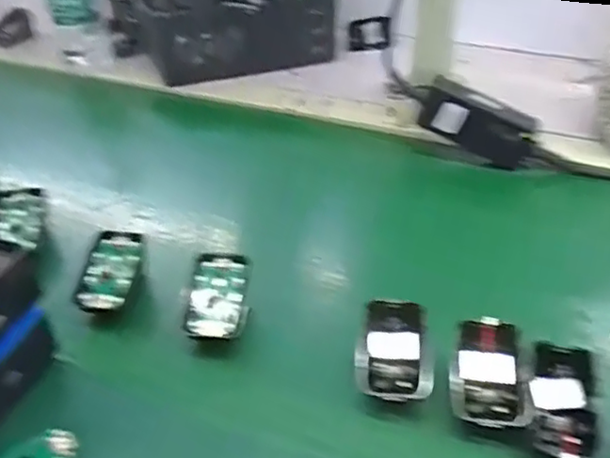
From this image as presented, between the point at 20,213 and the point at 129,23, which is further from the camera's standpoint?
the point at 129,23

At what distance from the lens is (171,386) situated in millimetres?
450

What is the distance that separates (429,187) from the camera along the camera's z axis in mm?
776

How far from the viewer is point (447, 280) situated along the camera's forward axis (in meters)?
0.783

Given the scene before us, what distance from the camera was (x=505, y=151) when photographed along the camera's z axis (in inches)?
24.70

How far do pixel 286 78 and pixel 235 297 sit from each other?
0.417m

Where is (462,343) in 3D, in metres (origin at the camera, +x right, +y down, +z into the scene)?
(0.105, 0.076, 0.421)

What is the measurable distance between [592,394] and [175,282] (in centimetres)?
30.4

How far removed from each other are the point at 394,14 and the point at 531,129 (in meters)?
0.385

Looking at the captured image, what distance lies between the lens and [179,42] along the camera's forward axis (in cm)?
76.6

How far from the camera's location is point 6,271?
385mm

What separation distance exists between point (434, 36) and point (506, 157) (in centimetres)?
15.8

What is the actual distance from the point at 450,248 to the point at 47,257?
457 millimetres

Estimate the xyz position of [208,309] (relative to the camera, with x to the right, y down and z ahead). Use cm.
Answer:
(-7.0, 5.9, 46.3)

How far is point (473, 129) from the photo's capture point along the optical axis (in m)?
0.617

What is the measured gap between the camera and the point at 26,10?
0.993 m

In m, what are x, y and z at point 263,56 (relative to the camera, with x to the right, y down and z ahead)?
(-0.054, -0.221, 0.809)

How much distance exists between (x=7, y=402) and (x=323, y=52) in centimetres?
60.4

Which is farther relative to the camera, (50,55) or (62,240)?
(50,55)

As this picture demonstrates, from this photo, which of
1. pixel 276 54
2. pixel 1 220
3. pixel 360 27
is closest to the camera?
pixel 1 220

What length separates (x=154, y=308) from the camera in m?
0.497

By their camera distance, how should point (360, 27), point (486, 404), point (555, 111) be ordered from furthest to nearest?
point (360, 27) > point (555, 111) > point (486, 404)

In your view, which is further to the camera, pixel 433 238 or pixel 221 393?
pixel 433 238
